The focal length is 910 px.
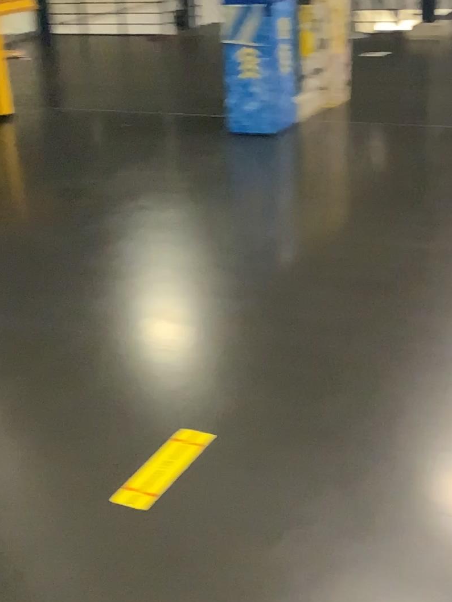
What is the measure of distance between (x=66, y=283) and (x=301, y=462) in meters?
1.67

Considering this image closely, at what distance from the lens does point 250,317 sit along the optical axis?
3.43 metres

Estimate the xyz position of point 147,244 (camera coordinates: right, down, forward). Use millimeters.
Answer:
(-365, -262, 4219)

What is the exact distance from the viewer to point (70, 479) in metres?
2.49

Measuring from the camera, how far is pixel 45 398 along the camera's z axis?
9.57 feet

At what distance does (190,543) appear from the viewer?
222 cm

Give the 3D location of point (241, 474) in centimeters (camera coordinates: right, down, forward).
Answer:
(4, 47, 248)

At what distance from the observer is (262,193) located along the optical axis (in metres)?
4.85

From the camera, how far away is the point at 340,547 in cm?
218

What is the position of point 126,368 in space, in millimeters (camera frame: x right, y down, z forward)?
(-340, 230, 3086)

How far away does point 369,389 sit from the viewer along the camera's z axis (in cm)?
288

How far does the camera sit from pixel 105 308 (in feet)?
11.7

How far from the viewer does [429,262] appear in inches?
152
